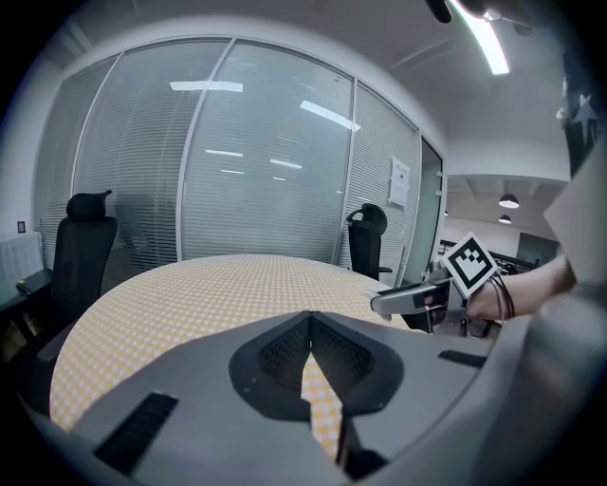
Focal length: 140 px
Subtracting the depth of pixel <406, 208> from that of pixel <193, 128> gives -78.8 cm.
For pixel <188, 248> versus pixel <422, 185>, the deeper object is pixel <422, 185>.
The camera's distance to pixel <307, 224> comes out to 98.2 cm.
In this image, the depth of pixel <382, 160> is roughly 111.4 cm.
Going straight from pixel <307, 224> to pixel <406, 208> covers 118.6 cm.
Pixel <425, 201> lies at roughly 193.3 cm from the camera.
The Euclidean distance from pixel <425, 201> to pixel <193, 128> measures 298.4 cm.
